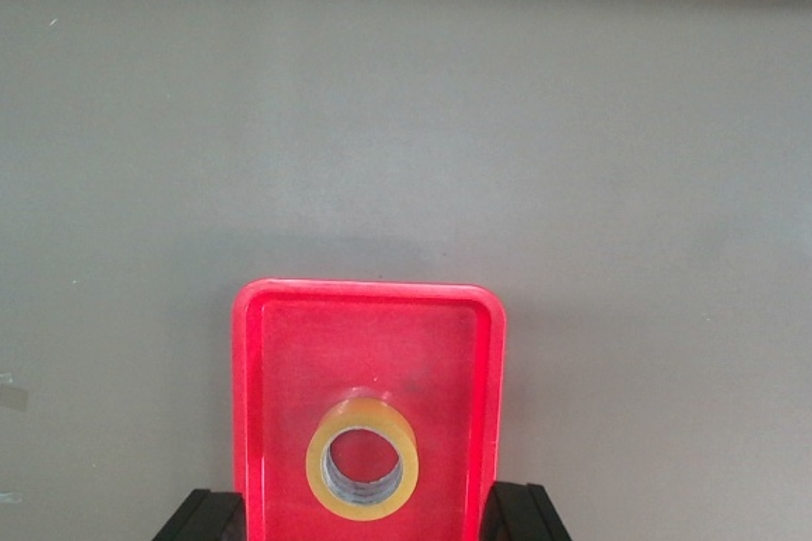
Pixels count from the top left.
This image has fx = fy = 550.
1. Which would be harder to squeeze onto a nearly full shelf, the red tray seen at (416, 347) or the tape seen at (347, 498)?
The red tray.
2. Is the tape seen at (347, 498) less likely than the red tray seen at (416, 347) to fit entirely within the robot hand?
No.
